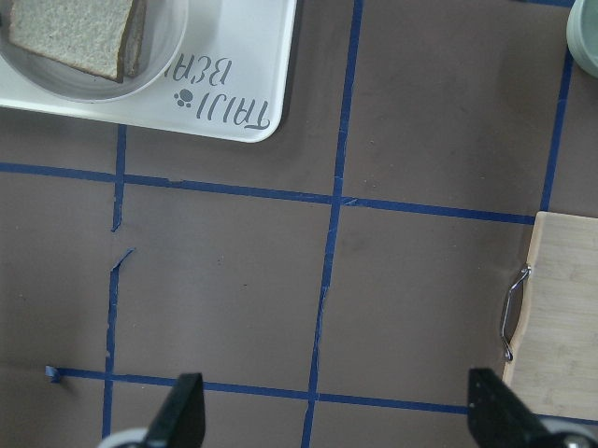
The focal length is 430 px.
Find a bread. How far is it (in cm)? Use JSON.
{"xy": [84, 35], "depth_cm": 43.4}
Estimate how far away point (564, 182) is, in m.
0.486
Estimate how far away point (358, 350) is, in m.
0.513
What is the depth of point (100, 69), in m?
0.435
